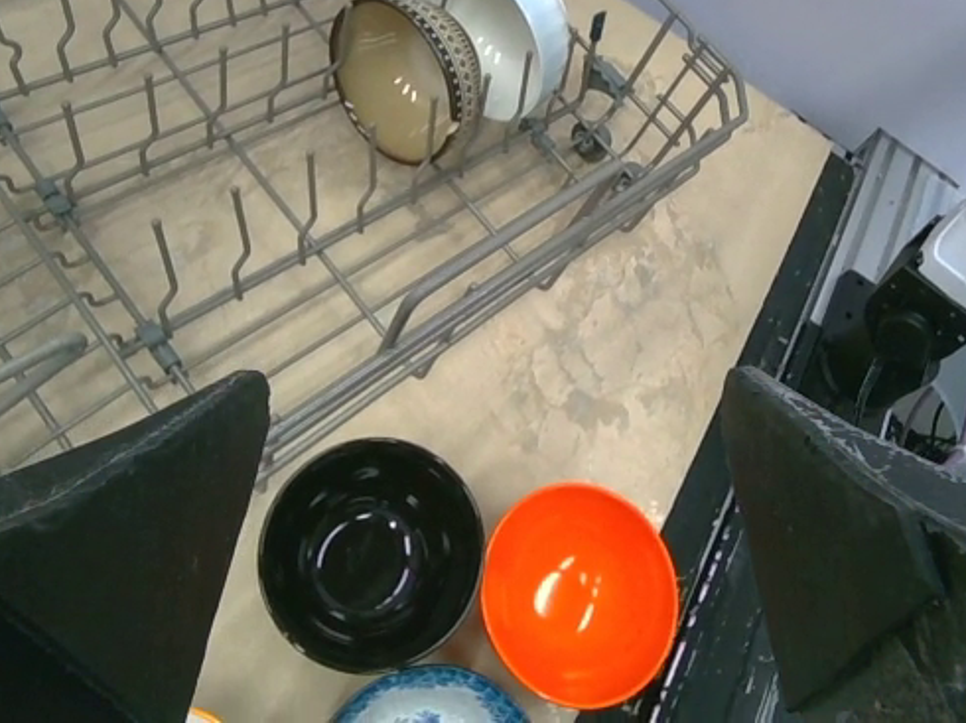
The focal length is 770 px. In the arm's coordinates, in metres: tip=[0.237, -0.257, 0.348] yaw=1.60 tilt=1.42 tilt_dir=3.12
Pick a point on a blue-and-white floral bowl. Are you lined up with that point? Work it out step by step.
Blue-and-white floral bowl: at (418, 694)
Where the gripper would land, going straight down: (342, 620)
Gap right in the picture ≈ 0.041 m
Gap up in the picture ≈ -0.033 m
Picture right, in the arm's axes = (cos(yaw), sin(yaw)) = (cos(1.60), sin(1.60)) = (-0.029, 1.000)
Picture up, in the arm's axes = (-sin(yaw), cos(yaw)) = (-1.000, -0.029)
Move = gap right · picture right + gap up · picture up = 0.041 · (-0.029, 1.000) + (-0.033) · (-1.000, -0.029) = (0.032, 0.042) m
Target = tip + move = (0.237, -0.257) + (0.032, 0.042) = (0.269, -0.215) m
Length of the move = √(0.032² + 0.042²) = 0.053 m
Lined up (within 0.02 m)? 0.053 ≥ 0.02, so no
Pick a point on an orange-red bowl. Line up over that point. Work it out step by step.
Orange-red bowl: at (580, 599)
Where the gripper would land, going straight down: (342, 620)
Gap right in the picture ≈ 0.133 m
Gap up in the picture ≈ 0.016 m
Picture right, in the arm's axes = (cos(yaw), sin(yaw)) = (cos(1.60), sin(1.60)) = (-0.029, 1.000)
Picture up, in the arm's axes = (-sin(yaw), cos(yaw)) = (-1.000, -0.029)
Move = gap right · picture right + gap up · picture up = 0.133 · (-0.029, 1.000) + 0.016 · (-1.000, -0.029) = (-0.020, 0.133) m
Target = tip + move = (0.237, -0.257) + (-0.020, 0.133) = (0.217, -0.124) m
Length of the move = √((-0.020)² + 0.133²) = 0.134 m
Lined up before moving (within 0.02 m)? 0.134 ≥ 0.02, so no
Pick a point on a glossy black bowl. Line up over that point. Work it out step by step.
Glossy black bowl: at (371, 546)
Where the gripper would land, going straight down: (342, 620)
Gap right in the picture ≈ 0.012 m
Gap up in the picture ≈ 0.040 m
Picture right, in the arm's axes = (cos(yaw), sin(yaw)) = (cos(1.60), sin(1.60)) = (-0.029, 1.000)
Picture up, in the arm's axes = (-sin(yaw), cos(yaw)) = (-1.000, -0.029)
Move = gap right · picture right + gap up · picture up = 0.012 · (-0.029, 1.000) + 0.040 · (-1.000, -0.029) = (-0.040, 0.011) m
Target = tip + move = (0.237, -0.257) + (-0.040, 0.011) = (0.197, -0.246) m
Length of the move = √((-0.040)² + 0.011²) = 0.041 m
Lined up before moving (within 0.02 m)? 0.041 ≥ 0.02, so no
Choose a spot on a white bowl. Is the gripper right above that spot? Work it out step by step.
White bowl: at (511, 12)
Where the gripper would land, going straight down: (342, 620)
Gap right in the picture ≈ 0.052 m
Gap up in the picture ≈ 0.347 m
Picture right, in the arm's axes = (cos(yaw), sin(yaw)) = (cos(1.60), sin(1.60)) = (-0.029, 1.000)
Picture up, in the arm's axes = (-sin(yaw), cos(yaw)) = (-1.000, -0.029)
Move = gap right · picture right + gap up · picture up = 0.052 · (-0.029, 1.000) + 0.347 · (-1.000, -0.029) = (-0.349, 0.042) m
Target = tip + move = (0.237, -0.257) + (-0.349, 0.042) = (-0.112, -0.215) m
Length of the move = √((-0.349)² + 0.042²) = 0.352 m
Lined up (within 0.02 m)? 0.352 ≥ 0.02, so no
